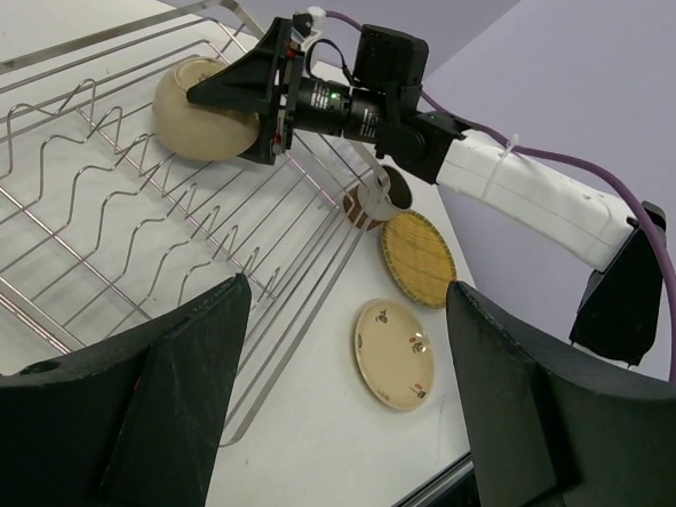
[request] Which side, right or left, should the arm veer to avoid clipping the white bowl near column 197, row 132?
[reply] Right.
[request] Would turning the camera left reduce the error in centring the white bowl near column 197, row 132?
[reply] Yes.
